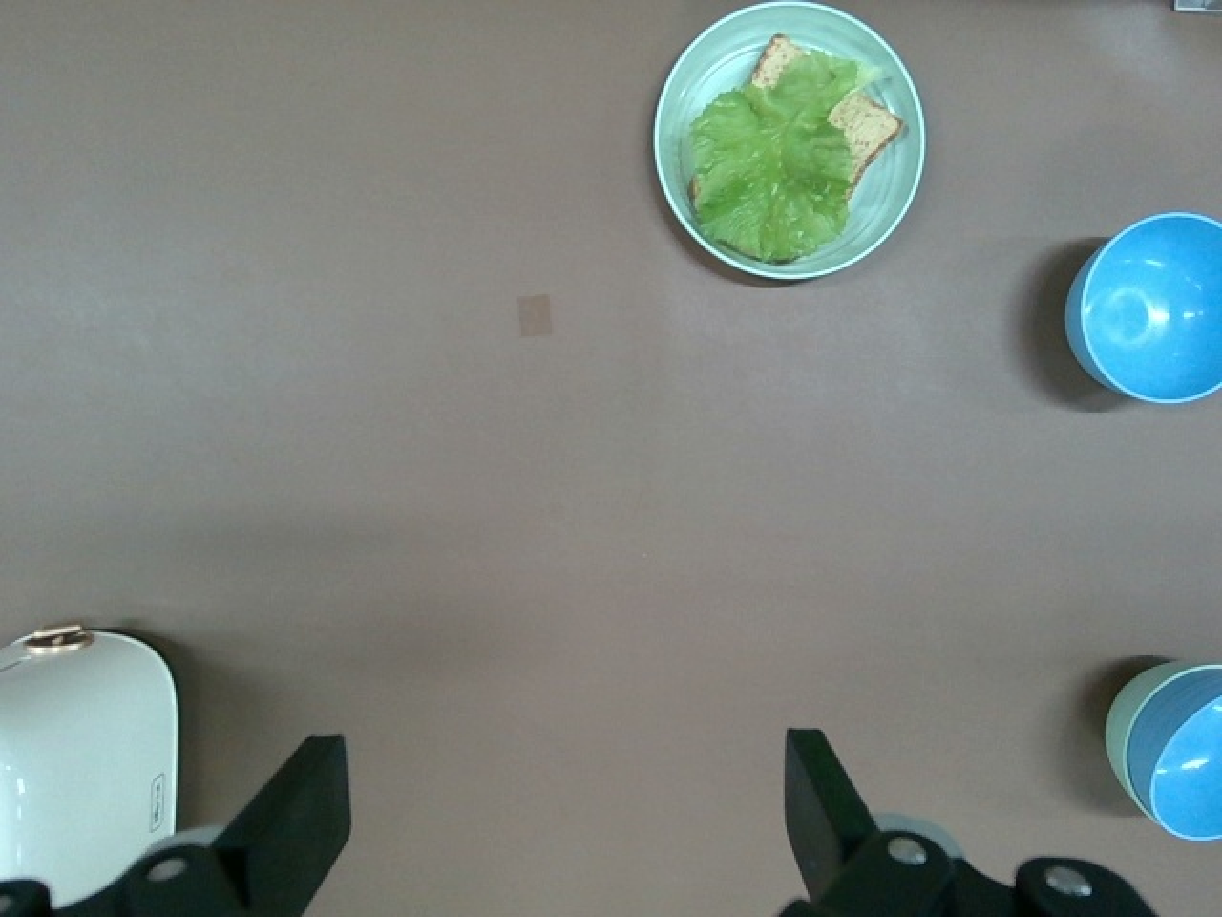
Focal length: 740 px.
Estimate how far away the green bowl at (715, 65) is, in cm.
55.5
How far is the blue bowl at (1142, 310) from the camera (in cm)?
53.0
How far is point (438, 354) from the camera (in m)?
0.567
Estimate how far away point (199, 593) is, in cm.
57.5
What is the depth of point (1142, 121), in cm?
56.8
